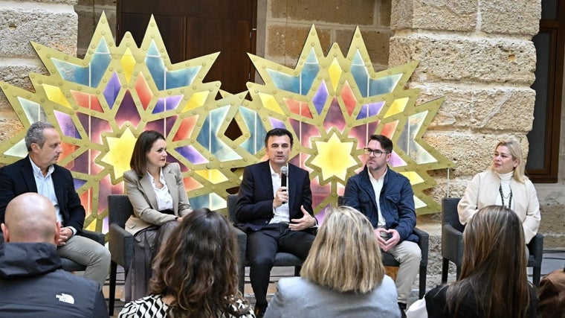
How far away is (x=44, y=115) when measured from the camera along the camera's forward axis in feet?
19.2

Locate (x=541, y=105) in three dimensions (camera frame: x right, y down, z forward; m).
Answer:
(2.58, -0.53, 8.47)

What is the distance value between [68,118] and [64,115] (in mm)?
35

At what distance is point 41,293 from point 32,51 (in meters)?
3.28

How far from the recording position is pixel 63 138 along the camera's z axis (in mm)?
5922

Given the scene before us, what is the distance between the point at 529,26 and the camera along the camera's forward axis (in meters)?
6.89

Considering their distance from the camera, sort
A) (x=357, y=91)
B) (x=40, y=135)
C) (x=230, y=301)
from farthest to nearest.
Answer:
(x=357, y=91) → (x=40, y=135) → (x=230, y=301)

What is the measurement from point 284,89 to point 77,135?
5.18ft

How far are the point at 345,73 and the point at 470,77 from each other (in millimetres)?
1027

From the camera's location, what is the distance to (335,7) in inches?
320

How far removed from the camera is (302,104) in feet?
21.4

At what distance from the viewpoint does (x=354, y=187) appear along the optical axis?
6.00 meters

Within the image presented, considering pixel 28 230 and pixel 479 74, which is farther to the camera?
pixel 479 74

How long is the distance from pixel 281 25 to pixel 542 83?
269cm

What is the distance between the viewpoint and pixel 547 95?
847cm

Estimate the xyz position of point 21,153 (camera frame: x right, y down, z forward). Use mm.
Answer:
(-1770, -35, 5773)

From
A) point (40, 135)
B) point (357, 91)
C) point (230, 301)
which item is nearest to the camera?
point (230, 301)

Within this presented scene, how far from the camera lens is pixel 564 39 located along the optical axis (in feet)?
27.6

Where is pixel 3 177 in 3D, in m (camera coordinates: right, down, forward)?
(-1.71, 0.11, 5.21)

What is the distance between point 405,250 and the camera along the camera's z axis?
5.71 m

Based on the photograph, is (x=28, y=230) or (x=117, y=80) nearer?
(x=28, y=230)

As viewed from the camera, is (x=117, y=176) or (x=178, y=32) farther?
(x=178, y=32)

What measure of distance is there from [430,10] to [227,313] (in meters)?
4.28
